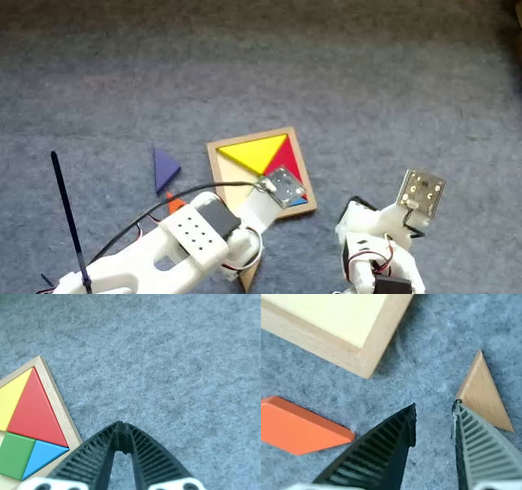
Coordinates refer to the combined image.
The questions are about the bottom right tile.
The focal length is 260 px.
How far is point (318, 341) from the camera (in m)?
0.120
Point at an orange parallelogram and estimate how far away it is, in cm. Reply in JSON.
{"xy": [293, 424], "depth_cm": 13.7}
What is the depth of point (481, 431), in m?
0.103
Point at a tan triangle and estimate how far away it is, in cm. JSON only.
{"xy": [482, 391], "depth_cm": 12.6}
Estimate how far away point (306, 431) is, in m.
0.138
